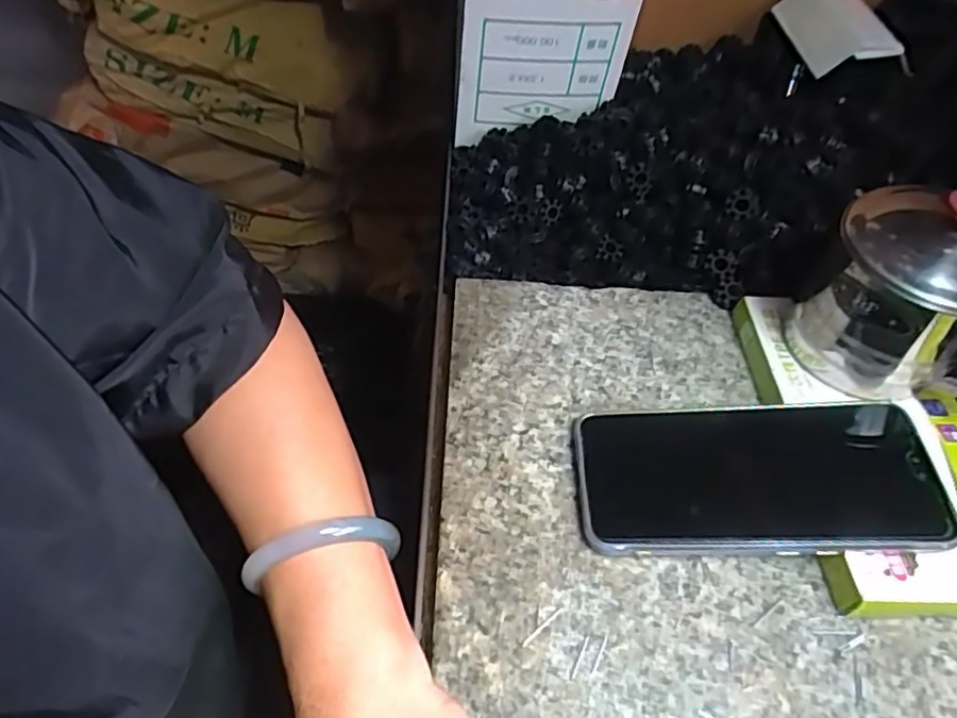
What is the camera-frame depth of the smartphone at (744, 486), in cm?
31.4
